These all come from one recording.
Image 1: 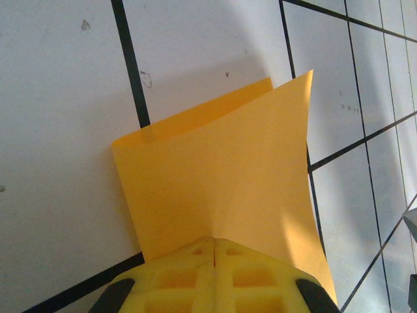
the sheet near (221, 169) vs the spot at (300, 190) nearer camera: the sheet near (221, 169)
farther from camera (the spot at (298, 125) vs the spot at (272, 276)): the spot at (298, 125)
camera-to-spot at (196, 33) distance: 10.2 centimetres
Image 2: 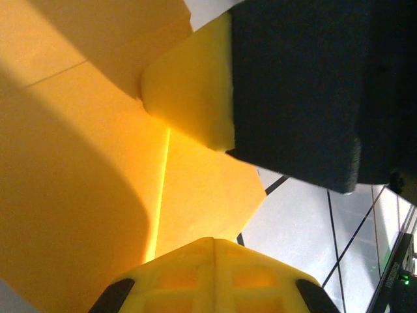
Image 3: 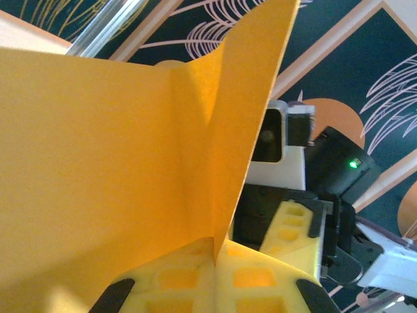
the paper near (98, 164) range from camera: 13.6 centimetres
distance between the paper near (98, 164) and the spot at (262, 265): 10.1 centimetres
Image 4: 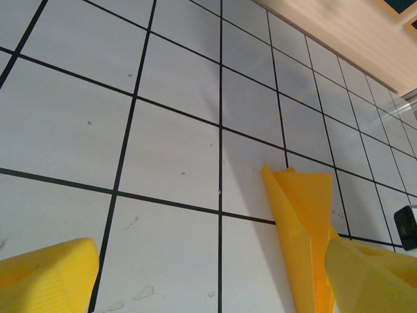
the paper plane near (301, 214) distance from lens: 27.1 centimetres
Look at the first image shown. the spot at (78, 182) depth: 7.1 centimetres
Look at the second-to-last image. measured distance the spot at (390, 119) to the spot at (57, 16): 81.9 centimetres
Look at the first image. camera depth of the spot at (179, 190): 8.6 centimetres
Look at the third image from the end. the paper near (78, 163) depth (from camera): 7.6 centimetres
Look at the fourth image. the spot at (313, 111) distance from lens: 41.2 centimetres
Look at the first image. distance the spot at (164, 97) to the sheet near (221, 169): 3.4 centimetres
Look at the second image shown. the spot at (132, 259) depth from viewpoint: 8.8 centimetres
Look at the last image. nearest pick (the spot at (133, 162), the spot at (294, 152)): the spot at (133, 162)
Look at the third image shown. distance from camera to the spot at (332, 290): 69.6 centimetres
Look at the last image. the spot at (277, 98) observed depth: 37.6 centimetres
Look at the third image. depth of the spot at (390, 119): 61.5 centimetres
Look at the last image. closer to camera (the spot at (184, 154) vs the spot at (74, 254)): the spot at (74, 254)
